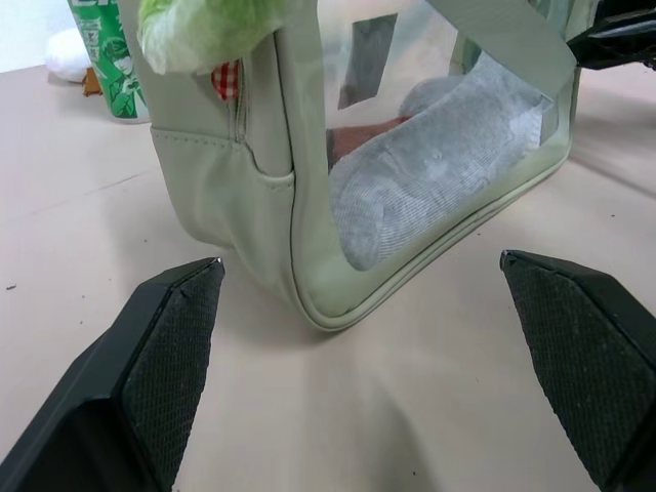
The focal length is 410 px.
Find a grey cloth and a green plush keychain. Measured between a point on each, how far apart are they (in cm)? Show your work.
Grey cloth: at (395, 187), depth ~ 18.5 cm
Green plush keychain: at (192, 36), depth ~ 9.0 cm
Difference across the image ~ 6.4 cm
Depth difference = 18.5 - 9.0 = 9.5 cm
Straight-line distance = sqrt(difference across the image**2 + depth difference**2) = sqrt(6.4**2 + 9.5**2) = 11.5 cm
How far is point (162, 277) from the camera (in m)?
0.085
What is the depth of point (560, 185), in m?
0.259
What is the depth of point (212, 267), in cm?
9.8
